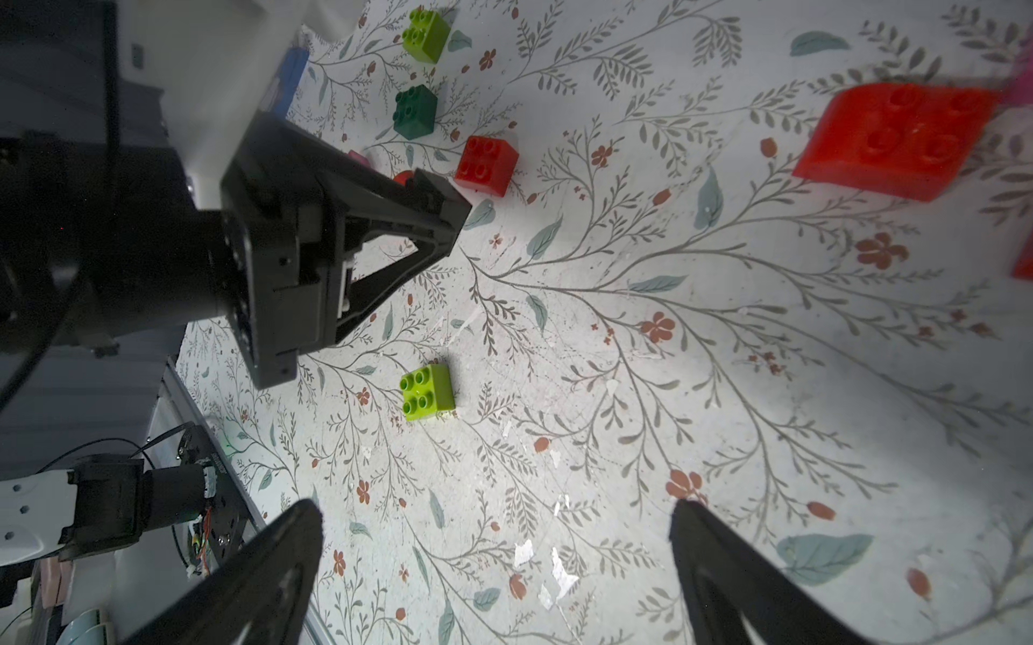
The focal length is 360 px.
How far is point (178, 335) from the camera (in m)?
0.633
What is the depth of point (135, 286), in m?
0.125
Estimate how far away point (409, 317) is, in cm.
30.7
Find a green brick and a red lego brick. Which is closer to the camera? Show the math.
Green brick: at (425, 386), depth ≈ 25.9 cm
Red lego brick: at (894, 137), depth ≈ 13.7 cm
Compare the depths: 13.7 < 25.9
Answer: red lego brick
